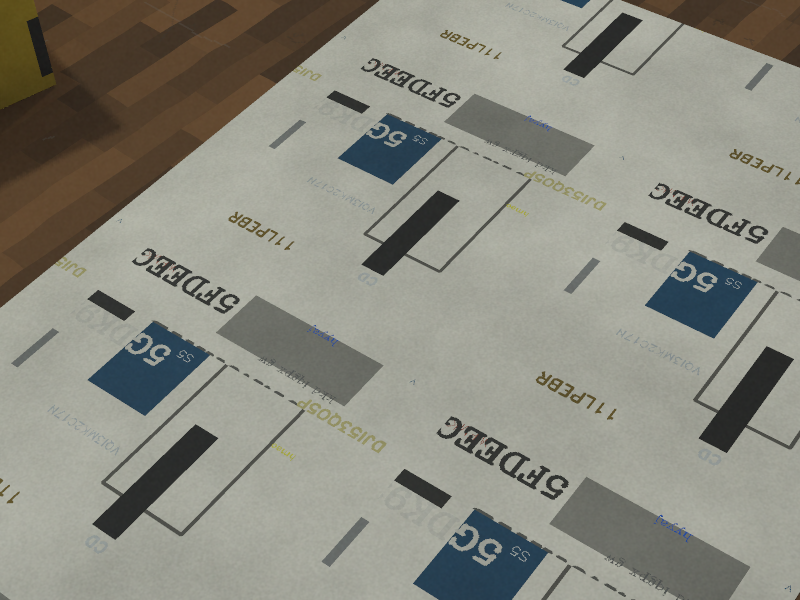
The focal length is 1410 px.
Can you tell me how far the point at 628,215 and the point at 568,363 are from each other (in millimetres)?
57

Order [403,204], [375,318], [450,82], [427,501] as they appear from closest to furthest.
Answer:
[427,501] < [375,318] < [403,204] < [450,82]

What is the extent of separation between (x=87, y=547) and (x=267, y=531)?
0.136ft

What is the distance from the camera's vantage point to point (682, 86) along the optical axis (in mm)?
429

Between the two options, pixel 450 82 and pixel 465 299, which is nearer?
pixel 465 299

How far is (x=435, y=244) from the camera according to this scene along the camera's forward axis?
386 mm

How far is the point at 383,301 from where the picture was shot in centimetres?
37.3

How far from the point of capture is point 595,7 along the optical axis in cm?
45.8

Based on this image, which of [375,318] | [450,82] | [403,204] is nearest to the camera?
[375,318]

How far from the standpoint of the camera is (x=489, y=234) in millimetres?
388

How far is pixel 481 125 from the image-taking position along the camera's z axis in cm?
42.0

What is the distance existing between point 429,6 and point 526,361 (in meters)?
0.15

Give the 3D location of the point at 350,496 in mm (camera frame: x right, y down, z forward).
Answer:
(-12, 46, 331)

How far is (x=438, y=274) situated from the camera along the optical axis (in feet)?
1.24

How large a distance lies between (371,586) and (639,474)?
2.72 inches

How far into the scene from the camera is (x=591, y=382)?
13.84 inches

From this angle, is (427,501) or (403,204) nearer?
(427,501)

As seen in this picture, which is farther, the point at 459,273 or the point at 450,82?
the point at 450,82

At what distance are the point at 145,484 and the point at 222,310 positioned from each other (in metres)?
0.06

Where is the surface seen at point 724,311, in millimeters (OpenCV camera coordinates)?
(84, 3, 366)

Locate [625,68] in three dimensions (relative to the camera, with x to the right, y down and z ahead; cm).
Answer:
(7.0, -7.2, 43.6)

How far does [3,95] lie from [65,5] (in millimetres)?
54

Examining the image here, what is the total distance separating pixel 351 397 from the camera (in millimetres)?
351
